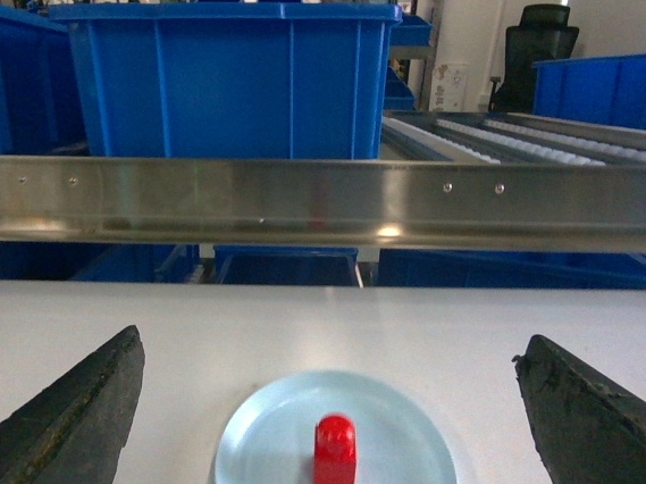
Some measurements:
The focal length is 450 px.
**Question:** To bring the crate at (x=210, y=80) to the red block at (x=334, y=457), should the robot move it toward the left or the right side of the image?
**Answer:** Right

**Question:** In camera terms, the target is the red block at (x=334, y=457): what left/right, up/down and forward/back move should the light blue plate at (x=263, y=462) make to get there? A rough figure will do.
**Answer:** Right by 0.05 m, then up by 0.02 m, then back by 0.03 m

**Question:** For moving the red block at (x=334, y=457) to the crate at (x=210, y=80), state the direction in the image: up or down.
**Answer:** Up

